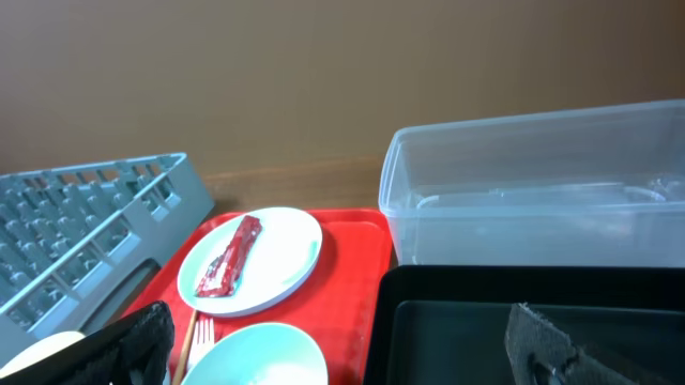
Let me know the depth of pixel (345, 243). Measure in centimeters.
44.3 cm
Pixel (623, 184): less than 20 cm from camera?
no
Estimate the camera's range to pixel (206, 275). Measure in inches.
17.0 in
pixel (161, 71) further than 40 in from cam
no
